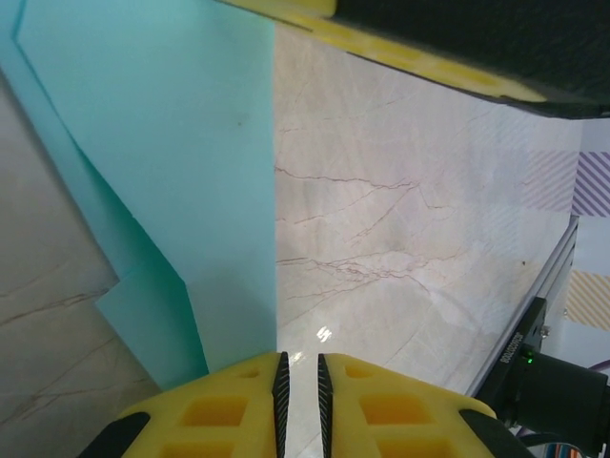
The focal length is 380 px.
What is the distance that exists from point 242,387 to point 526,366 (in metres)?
0.308

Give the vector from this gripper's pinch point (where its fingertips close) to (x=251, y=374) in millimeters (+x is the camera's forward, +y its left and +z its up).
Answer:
(-15, 11, 5)

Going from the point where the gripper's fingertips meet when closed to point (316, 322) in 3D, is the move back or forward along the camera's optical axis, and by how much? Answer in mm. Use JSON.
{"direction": "forward", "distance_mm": 22}

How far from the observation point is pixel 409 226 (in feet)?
0.489

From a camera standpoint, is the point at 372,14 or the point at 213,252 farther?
the point at 213,252

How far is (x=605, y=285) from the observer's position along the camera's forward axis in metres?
0.530

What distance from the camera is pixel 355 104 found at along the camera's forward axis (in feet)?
0.363

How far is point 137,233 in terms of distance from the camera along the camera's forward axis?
0.227 ft

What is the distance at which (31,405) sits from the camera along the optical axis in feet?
0.201

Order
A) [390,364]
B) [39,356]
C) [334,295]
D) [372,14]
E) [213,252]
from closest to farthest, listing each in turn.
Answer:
[372,14] < [39,356] < [213,252] < [334,295] < [390,364]

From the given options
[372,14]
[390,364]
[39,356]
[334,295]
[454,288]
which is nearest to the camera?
[372,14]

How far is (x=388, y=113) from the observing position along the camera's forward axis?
12.4 centimetres

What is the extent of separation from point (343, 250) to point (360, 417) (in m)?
0.062

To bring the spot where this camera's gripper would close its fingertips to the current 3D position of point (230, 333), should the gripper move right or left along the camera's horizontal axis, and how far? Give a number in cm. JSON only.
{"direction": "left", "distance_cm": 1.7}

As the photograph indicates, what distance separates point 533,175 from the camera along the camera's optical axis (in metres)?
0.285

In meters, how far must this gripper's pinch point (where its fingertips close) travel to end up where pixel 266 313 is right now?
0.017

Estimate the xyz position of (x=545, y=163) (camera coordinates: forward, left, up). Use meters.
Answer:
(0.309, -0.205, 0.056)

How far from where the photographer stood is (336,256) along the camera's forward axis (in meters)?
0.117

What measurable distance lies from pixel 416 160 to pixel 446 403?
0.326 feet

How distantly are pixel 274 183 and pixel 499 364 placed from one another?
11.23 inches

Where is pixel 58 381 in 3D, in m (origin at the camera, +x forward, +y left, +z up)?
(0.064, 0.041, -0.026)

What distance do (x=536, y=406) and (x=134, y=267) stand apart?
1.061ft

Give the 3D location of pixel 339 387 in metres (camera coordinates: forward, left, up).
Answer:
(0.071, -0.008, -0.030)

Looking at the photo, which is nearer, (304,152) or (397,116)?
(304,152)

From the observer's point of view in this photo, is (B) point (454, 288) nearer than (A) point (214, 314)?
No

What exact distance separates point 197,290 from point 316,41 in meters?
0.068

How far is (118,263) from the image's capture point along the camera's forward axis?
6.8 cm
